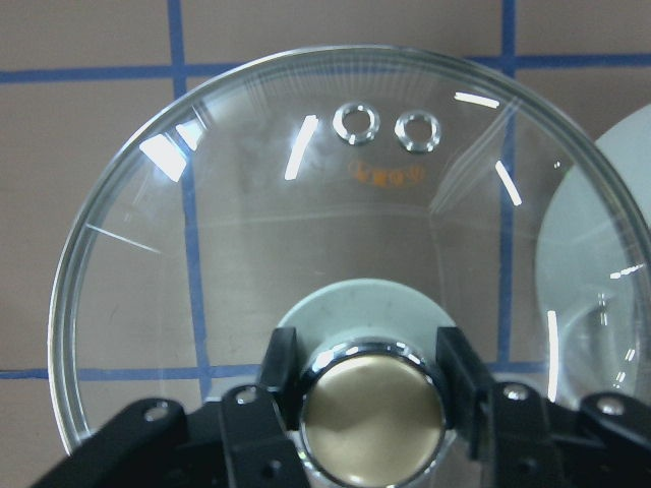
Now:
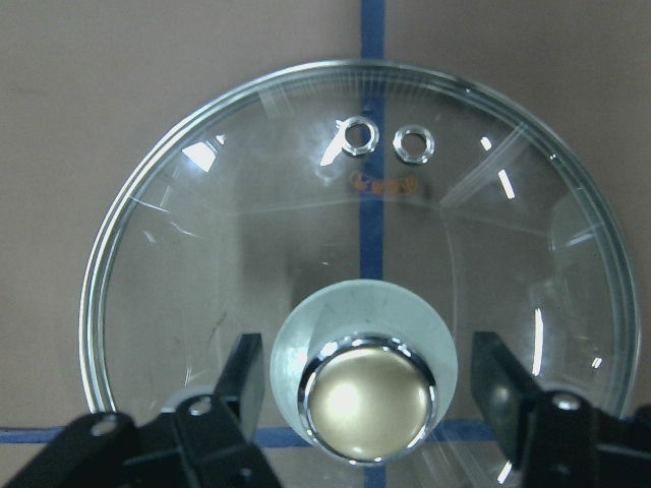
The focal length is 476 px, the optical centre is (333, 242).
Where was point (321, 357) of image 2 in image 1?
moved
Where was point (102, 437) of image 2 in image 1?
on the gripper
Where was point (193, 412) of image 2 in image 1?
on the gripper
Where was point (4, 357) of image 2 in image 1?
out of view
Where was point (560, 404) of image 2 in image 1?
on the gripper
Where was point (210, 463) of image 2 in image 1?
on the gripper
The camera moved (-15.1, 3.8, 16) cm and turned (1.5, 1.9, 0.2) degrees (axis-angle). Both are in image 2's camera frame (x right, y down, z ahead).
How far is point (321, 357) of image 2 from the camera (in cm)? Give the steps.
In image 1: it moved, so can't triangulate
Depth: about 14.8 cm
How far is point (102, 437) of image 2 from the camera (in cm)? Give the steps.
In image 1: it moves with the camera, so can't triangulate
Depth: about 9.5 cm
